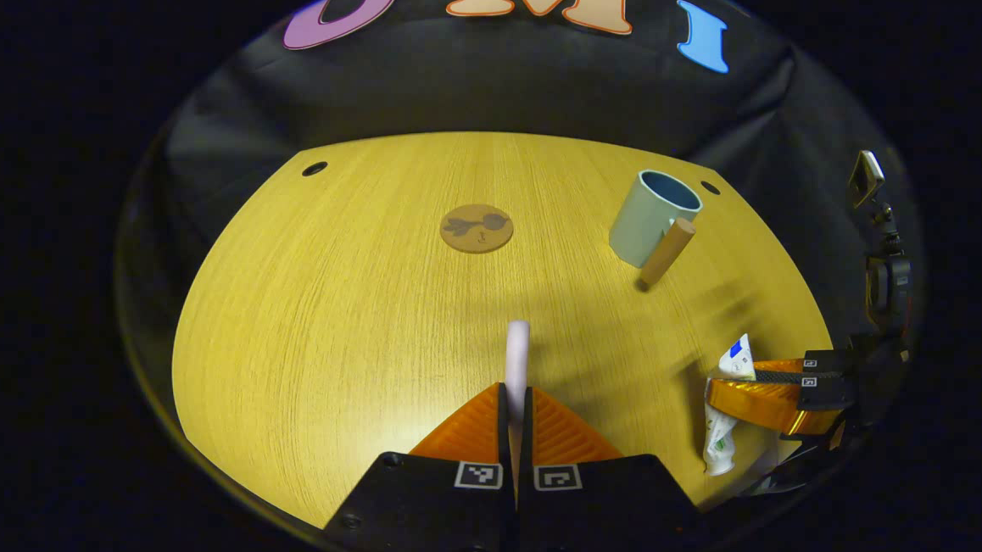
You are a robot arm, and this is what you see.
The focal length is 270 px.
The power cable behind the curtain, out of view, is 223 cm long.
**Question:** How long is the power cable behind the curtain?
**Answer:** The power cable behind the curtain is 223 cm long.

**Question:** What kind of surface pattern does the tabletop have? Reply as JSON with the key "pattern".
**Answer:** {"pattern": "wood grain"}

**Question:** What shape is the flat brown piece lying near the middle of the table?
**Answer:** Round, like a disc.

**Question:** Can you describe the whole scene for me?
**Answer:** Two grippers with orange fingers are working over a light wooden table, one holding a thin pale stick-like item and the other a white tube-like item. A mug with a wooden-looking handle and a flat brown disc sit on the table. Dark fabric surrounds it, with large colourful letters along the top.

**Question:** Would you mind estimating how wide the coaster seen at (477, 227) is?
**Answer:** Approximately 7.2cm

